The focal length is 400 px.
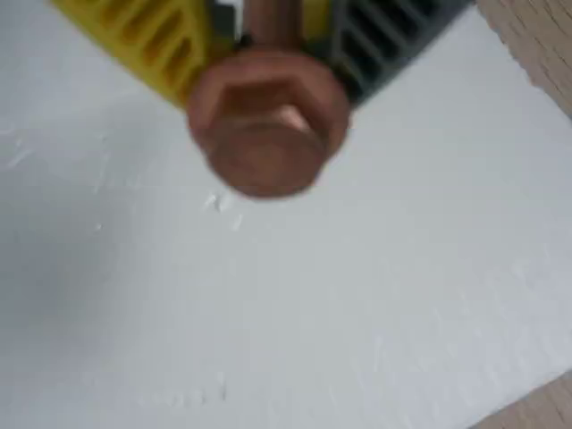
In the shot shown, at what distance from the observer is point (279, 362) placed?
0.247 metres

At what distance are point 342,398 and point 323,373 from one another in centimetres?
2.0

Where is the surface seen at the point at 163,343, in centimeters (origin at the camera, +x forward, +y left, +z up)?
(24.8, 7.5, -7.9)

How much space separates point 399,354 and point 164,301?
0.145 metres

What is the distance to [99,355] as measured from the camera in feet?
0.819

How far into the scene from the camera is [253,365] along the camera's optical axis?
248mm

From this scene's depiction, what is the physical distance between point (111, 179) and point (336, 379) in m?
0.181

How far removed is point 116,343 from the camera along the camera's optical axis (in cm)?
24.9

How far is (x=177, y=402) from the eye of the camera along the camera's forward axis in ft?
0.827

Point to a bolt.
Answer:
(269, 125)

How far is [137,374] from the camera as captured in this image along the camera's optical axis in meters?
0.250

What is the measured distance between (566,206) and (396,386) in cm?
14.5

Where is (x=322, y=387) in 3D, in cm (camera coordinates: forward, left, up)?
(24.9, -2.2, -10.6)

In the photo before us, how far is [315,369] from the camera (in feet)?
0.811

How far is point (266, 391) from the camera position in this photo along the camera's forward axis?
25.0cm
